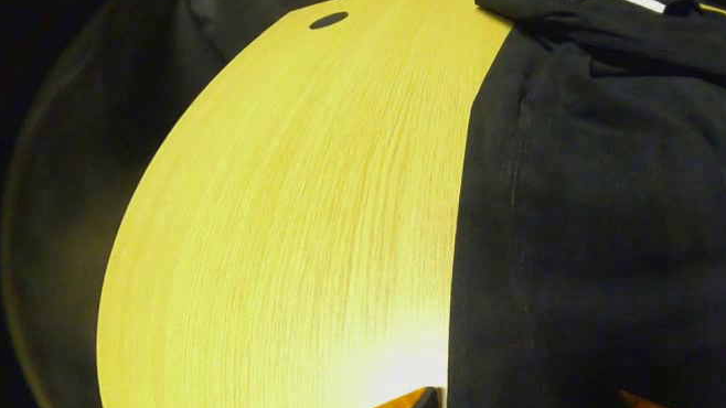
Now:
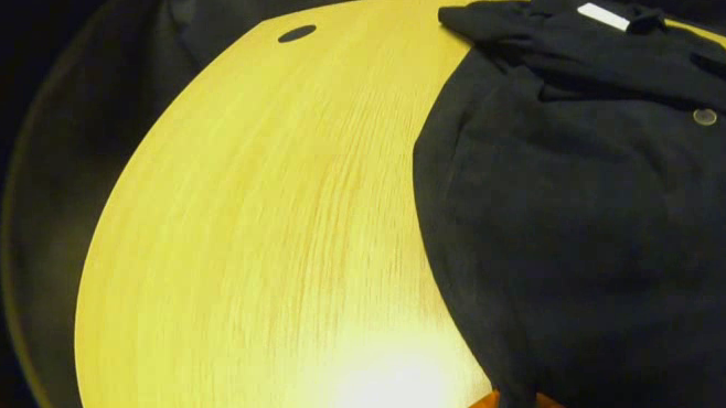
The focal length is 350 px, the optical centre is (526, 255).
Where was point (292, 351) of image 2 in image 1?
[338, 329]
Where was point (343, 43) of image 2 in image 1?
[379, 26]
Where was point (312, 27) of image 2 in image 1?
[344, 13]
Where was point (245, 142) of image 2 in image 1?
[283, 122]
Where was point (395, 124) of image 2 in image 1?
[442, 99]
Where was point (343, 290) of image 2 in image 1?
[395, 264]
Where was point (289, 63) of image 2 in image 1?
[324, 47]
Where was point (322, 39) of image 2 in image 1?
[356, 23]
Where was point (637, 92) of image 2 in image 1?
[684, 68]
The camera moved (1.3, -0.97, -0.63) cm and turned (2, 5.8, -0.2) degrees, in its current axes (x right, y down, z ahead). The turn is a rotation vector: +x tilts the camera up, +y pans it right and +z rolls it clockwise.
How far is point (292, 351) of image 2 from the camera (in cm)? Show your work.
In image 1: (338, 329)
Lens distortion: too large to triangulate
Depth ≈ 13.8 cm
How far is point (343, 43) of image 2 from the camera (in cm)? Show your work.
In image 1: (379, 26)
Lens distortion: too large to triangulate
Depth ≈ 27.5 cm
